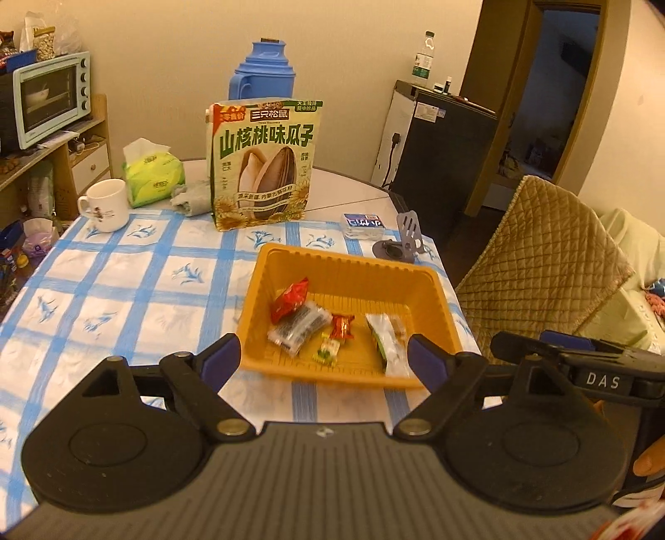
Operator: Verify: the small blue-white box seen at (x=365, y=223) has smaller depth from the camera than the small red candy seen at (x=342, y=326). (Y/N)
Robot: N.
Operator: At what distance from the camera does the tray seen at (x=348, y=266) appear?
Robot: 46.3 cm.
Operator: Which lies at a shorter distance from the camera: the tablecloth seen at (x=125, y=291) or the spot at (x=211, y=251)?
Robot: The tablecloth seen at (x=125, y=291).
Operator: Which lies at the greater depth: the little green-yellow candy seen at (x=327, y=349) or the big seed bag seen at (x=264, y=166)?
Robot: The big seed bag.
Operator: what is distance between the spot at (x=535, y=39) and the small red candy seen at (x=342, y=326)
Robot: 282.4 cm.
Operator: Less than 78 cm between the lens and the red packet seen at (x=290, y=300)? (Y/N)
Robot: Y.
